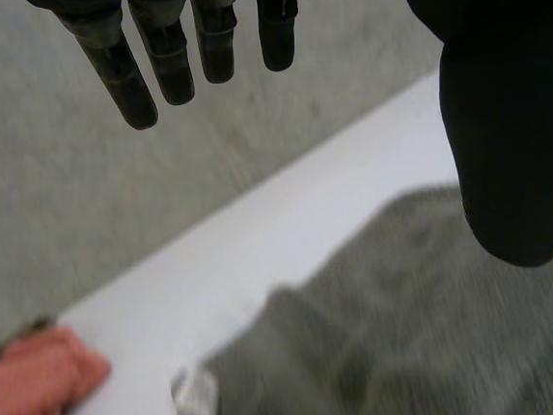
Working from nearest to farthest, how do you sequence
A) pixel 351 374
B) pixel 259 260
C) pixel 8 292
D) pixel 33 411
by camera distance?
pixel 351 374 → pixel 33 411 → pixel 259 260 → pixel 8 292

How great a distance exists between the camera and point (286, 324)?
324mm

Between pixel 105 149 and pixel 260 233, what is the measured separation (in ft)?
0.981

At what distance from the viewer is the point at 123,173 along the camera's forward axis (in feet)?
2.080

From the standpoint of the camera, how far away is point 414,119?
0.633 m

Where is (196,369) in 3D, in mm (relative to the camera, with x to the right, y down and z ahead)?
(-69, 140, 330)

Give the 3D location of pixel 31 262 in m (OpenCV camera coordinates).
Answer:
(-0.382, 0.087, 0.600)

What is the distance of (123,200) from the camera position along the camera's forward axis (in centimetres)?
64.1

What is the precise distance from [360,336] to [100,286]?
0.517 meters

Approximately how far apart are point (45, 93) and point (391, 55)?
0.667 meters

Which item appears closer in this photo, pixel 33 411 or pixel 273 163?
pixel 33 411

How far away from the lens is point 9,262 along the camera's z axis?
0.587 metres

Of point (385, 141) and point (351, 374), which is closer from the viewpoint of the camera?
point (351, 374)

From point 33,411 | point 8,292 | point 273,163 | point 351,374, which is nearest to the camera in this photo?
point 351,374

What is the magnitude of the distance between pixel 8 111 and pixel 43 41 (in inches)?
4.55

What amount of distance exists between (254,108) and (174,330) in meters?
0.445

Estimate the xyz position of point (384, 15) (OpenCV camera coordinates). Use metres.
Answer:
(0.232, -0.411, 0.795)

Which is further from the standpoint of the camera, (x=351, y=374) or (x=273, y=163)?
(x=273, y=163)

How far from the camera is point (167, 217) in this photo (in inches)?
26.60

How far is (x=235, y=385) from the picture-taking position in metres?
0.290

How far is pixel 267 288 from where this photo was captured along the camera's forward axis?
38.9 centimetres

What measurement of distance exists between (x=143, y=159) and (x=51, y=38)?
0.712 ft

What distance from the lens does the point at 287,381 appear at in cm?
26.9
